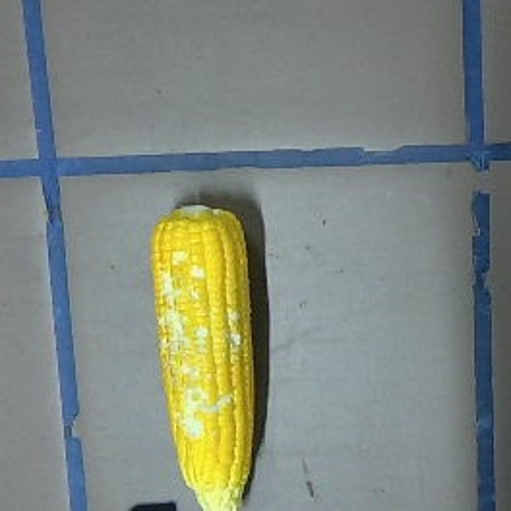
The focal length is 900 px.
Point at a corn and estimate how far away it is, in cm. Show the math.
Location: (198, 242)
Opposite edges: (162, 371), (251, 365)
Apparent size = √((251 − 162)² + (371 − 365)²) = 89 px
Physical size ≈ 4.6 cm
Distance = focal length × physical size / apparent size = 900 × 4.6 / 89 = 46.5 cm
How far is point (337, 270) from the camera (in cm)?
49.8
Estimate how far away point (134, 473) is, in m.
0.52
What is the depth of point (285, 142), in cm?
48.8
